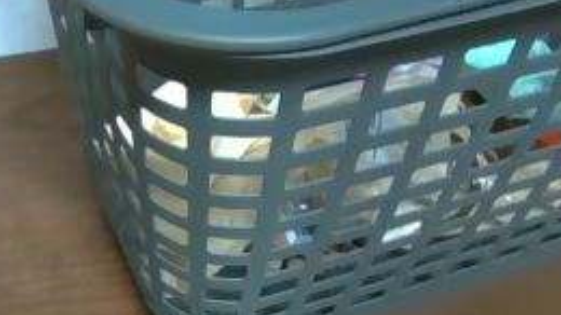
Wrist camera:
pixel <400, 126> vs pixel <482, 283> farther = pixel <482, 283>
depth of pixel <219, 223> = 13.1 inches
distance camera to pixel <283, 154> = 11.6 inches
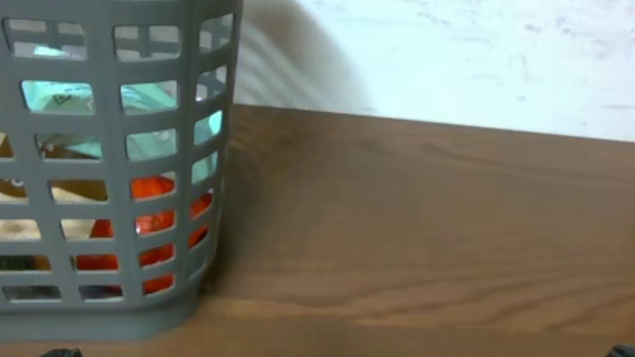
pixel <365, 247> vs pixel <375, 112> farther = pixel <375, 112>
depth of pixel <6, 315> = 10.5 inches
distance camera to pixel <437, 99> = 24.3 inches
